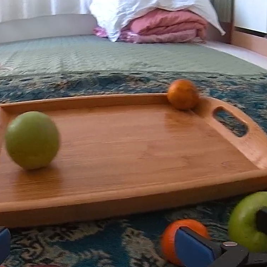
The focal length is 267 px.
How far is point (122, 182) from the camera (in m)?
0.263
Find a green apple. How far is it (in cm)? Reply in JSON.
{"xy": [31, 140], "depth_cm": 24.9}
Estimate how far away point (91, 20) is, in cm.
157.4
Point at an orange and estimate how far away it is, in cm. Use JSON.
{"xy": [183, 94], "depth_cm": 40.2}
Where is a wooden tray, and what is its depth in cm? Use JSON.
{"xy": [131, 161], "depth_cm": 29.4}
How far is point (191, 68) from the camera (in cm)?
77.7
